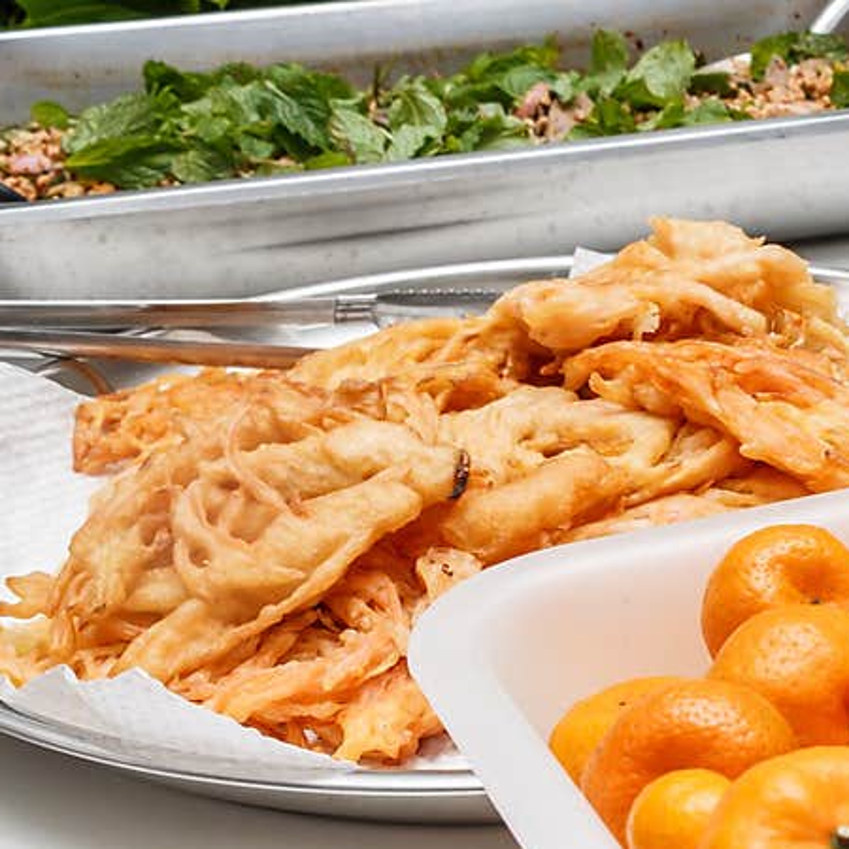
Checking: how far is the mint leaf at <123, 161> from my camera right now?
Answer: Along the camera's viewing axis, the mint leaf at <123, 161> is 110.8 cm out.
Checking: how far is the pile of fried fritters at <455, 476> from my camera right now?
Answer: Along the camera's viewing axis, the pile of fried fritters at <455, 476> is 72.4 cm out.
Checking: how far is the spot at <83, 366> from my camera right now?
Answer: Along the camera's viewing axis, the spot at <83, 366> is 87.3 cm out.
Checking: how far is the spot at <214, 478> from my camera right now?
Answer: Along the camera's viewing axis, the spot at <214, 478> is 72.9 cm out.
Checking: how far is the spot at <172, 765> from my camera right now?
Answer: Along the camera's viewing axis, the spot at <172, 765> is 65.1 cm out.
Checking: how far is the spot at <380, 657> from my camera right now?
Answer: Along the camera's viewing axis, the spot at <380, 657> is 69.8 cm out.
